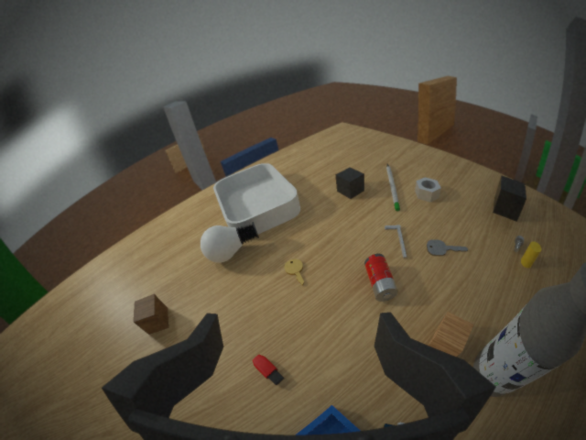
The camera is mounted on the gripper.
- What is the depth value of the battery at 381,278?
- 24.7 cm
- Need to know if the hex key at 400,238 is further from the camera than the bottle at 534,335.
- yes
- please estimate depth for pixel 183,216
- 45.9 cm
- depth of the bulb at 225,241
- 31.7 cm
